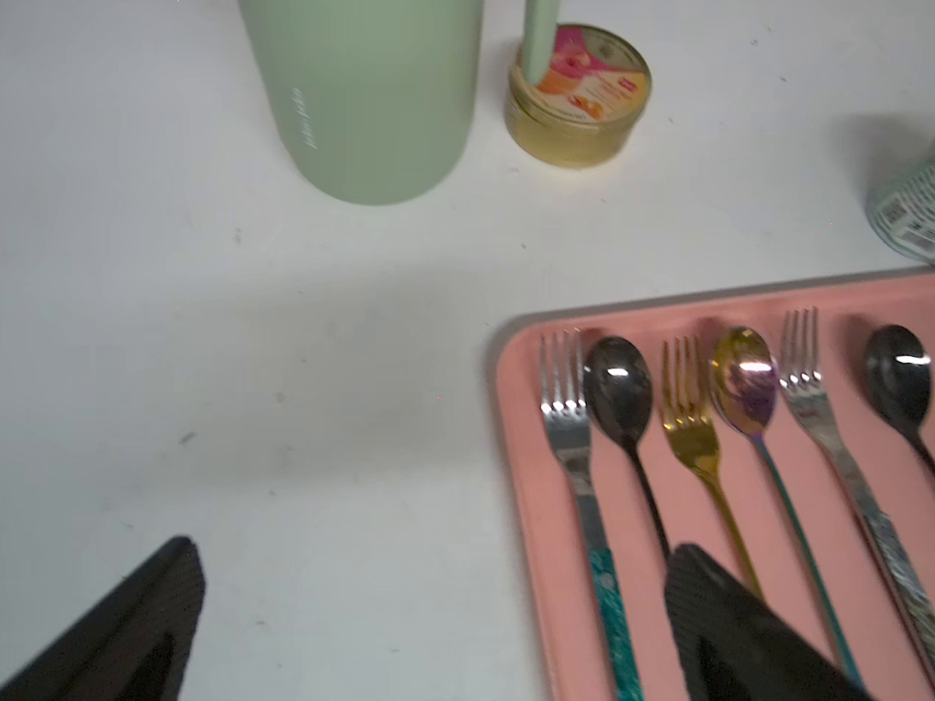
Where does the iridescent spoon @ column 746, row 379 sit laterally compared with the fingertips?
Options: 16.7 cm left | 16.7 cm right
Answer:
16.7 cm right
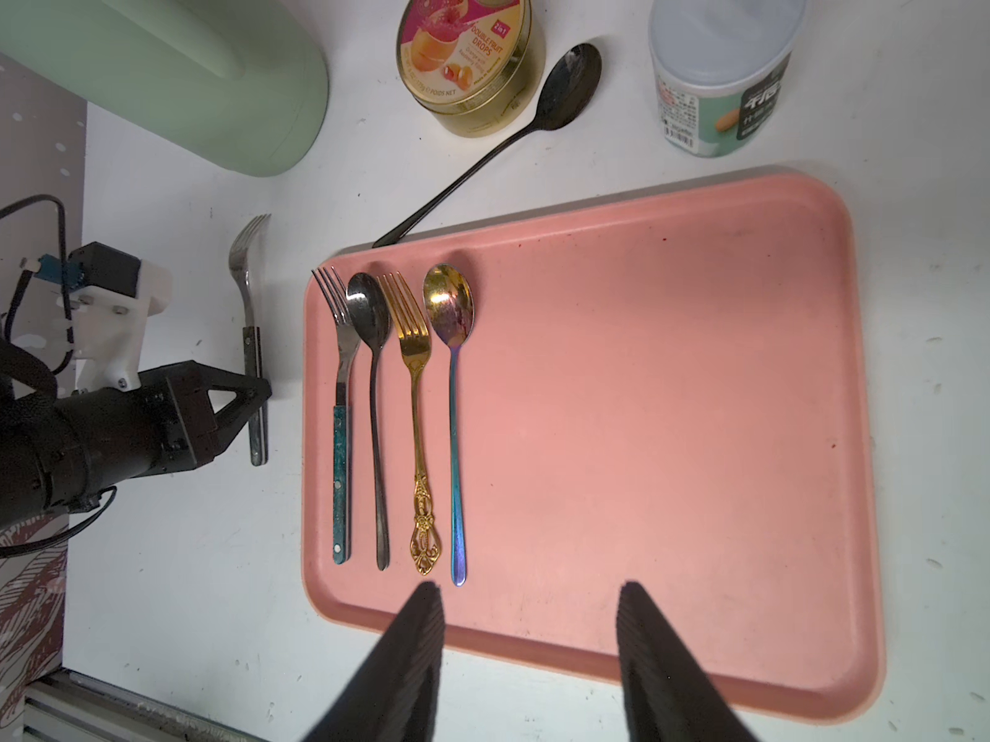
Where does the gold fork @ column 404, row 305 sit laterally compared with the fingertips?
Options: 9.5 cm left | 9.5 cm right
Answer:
9.5 cm left
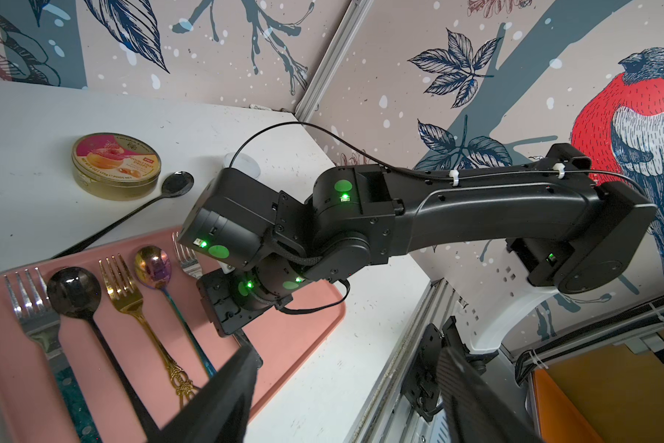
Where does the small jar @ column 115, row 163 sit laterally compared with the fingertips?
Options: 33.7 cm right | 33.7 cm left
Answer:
33.7 cm left
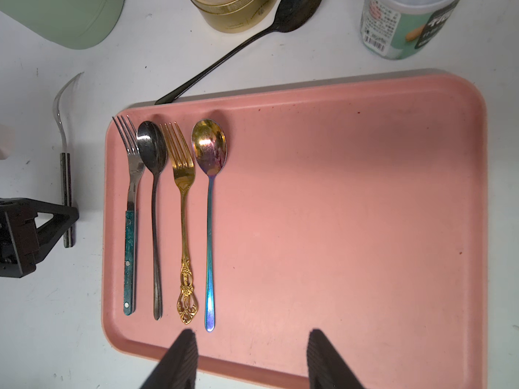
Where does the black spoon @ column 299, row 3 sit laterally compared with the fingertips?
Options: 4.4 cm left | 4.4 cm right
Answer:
4.4 cm right
